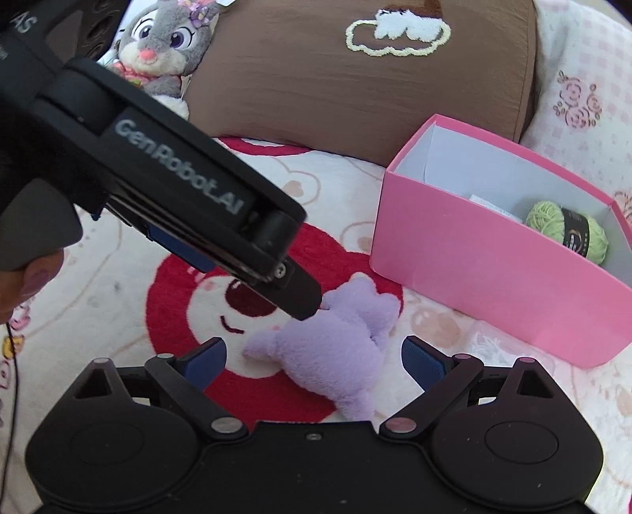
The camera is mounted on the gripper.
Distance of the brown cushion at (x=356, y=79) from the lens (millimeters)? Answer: approx. 342 mm
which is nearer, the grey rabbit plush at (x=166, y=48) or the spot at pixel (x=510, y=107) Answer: the spot at pixel (x=510, y=107)
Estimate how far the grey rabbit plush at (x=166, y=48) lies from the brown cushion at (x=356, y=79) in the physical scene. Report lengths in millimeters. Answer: approx. 377 mm
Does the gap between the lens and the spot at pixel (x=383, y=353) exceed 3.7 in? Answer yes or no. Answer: yes
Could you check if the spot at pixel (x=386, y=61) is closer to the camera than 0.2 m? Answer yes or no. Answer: no
